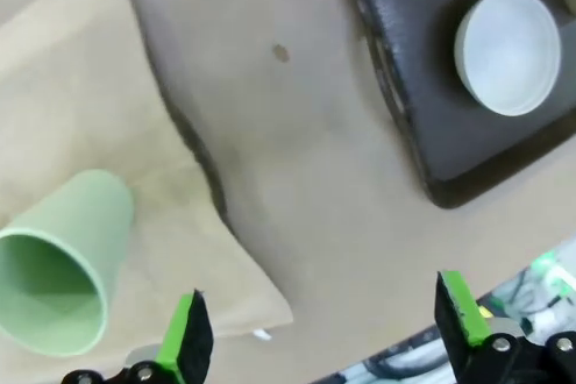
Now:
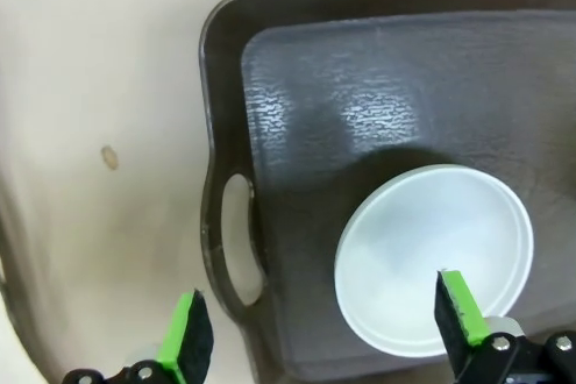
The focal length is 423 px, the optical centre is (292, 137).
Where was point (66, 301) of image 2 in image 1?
[261, 187]
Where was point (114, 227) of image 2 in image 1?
[294, 104]
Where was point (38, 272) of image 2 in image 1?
[232, 171]
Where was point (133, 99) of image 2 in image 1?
[289, 5]
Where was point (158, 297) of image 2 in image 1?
[336, 148]
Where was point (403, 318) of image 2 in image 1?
[502, 93]
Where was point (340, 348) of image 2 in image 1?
[461, 146]
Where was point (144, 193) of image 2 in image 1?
[312, 70]
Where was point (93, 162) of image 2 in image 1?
[268, 60]
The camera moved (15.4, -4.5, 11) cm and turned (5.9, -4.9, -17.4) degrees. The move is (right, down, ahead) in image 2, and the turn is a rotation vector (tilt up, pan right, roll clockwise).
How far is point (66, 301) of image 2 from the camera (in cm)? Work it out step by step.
Match in image 1: (261, 187)
Lens distortion: too large to triangulate
Depth ≈ 26.8 cm
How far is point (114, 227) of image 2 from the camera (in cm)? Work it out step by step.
Match in image 1: (294, 104)
Lens distortion: too large to triangulate
Depth ≈ 26.0 cm
